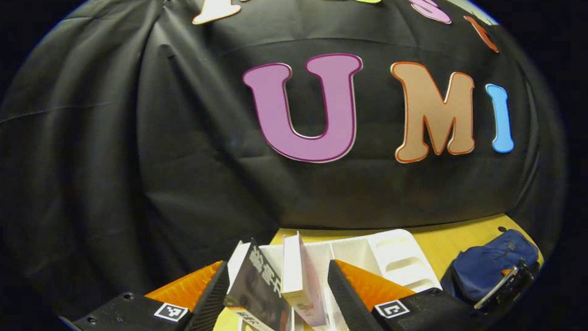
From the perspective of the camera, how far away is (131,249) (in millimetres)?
351

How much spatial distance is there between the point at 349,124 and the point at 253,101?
258mm

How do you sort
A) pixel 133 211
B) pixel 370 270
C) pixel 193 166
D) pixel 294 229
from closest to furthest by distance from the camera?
pixel 370 270 → pixel 133 211 → pixel 193 166 → pixel 294 229

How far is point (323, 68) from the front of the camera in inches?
14.82

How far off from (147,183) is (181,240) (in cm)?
25.7

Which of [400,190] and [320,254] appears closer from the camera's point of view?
[320,254]

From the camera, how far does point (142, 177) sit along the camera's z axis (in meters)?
0.426

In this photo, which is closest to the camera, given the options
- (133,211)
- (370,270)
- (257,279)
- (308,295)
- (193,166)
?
(308,295)

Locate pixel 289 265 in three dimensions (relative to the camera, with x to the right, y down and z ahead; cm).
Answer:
(-0.5, 16.6, 25.4)

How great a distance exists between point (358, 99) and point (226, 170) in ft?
1.479

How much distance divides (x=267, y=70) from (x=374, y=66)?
0.885 feet

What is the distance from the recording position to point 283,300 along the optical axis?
0.320 meters

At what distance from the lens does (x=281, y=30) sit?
0.408 m

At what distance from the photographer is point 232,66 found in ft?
1.500

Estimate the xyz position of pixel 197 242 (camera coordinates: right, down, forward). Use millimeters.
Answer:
(-339, 308, 583)

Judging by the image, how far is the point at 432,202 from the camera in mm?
529

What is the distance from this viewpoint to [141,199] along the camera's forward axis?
0.425m

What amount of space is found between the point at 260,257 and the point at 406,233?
313 millimetres

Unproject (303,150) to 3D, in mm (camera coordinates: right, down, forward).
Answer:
(26, -45, 520)

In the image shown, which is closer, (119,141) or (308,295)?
(308,295)

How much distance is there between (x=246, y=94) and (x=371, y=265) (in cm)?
55.6

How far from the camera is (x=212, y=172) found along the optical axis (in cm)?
56.5

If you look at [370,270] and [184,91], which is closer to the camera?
[370,270]
